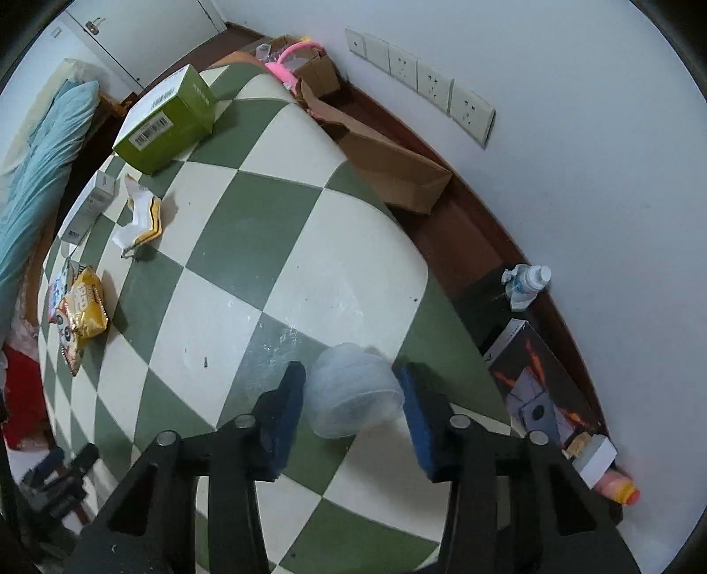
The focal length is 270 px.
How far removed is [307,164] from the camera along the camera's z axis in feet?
0.503

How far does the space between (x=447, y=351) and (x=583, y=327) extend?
442mm

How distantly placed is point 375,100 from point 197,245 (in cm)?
64.8

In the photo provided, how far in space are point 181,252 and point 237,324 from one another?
74 mm

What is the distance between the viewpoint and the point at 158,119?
0.457 feet

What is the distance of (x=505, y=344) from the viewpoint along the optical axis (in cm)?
41.6

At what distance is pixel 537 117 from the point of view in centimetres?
22.3

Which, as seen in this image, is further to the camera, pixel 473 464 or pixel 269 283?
pixel 269 283

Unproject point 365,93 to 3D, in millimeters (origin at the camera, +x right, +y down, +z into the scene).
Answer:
(39, -550, 576)

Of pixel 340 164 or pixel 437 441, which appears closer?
pixel 437 441

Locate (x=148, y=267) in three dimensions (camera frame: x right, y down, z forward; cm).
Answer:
(-15.6, -2.4, 16.6)

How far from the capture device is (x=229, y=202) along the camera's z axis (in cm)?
15.9

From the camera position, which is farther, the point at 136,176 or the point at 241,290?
the point at 136,176

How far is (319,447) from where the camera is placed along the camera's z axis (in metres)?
0.122

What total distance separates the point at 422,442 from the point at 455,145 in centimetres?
52.4

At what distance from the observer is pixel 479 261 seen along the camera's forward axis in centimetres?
53.2

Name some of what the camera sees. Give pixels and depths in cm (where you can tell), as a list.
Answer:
- plastic bottle (526, 282): 40.1 cm
- brown paper bag (393, 172): 44.6 cm
- dark box (539, 384): 38.5 cm
- green-and-cream checkered table (265, 247): 14.7 cm
- clear plastic cup (353, 397)

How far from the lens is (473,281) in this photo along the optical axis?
0.529 m
